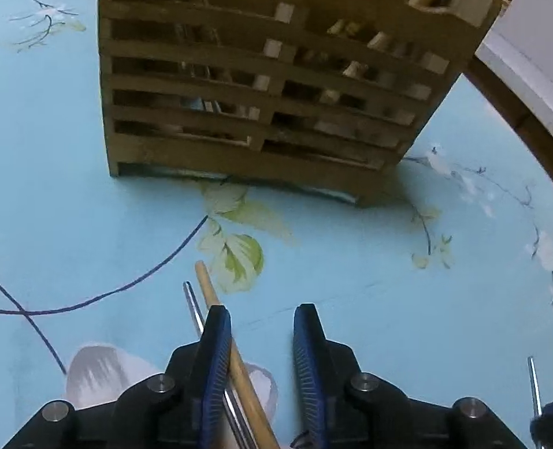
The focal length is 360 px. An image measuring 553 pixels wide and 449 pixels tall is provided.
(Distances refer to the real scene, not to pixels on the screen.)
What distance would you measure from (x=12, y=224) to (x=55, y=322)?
0.190 ft

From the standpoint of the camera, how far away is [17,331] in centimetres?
11.7

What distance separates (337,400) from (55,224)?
0.472 feet

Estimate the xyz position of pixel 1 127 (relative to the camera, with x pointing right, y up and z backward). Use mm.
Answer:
(-171, 62, -175)

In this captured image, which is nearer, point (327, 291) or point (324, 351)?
point (324, 351)

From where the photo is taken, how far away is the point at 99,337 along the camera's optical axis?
0.128 metres

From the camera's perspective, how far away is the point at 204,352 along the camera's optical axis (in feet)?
0.321

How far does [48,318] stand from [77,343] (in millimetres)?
17

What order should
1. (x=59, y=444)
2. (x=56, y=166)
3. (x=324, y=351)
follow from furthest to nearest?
(x=56, y=166) → (x=324, y=351) → (x=59, y=444)

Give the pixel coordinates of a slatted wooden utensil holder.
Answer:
[256, 85]

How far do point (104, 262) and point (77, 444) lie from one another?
0.094 metres

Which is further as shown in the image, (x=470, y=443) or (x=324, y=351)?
(x=324, y=351)

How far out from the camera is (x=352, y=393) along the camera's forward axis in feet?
0.261

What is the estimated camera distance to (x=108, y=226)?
0.158m

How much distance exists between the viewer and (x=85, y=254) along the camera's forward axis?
146 mm

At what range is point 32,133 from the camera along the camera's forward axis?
0.584 ft

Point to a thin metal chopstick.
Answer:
(194,313)

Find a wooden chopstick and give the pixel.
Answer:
[251, 393]

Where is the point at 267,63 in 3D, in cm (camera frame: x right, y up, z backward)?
(-0.3, 6.2, -13.1)

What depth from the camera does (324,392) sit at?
83 millimetres
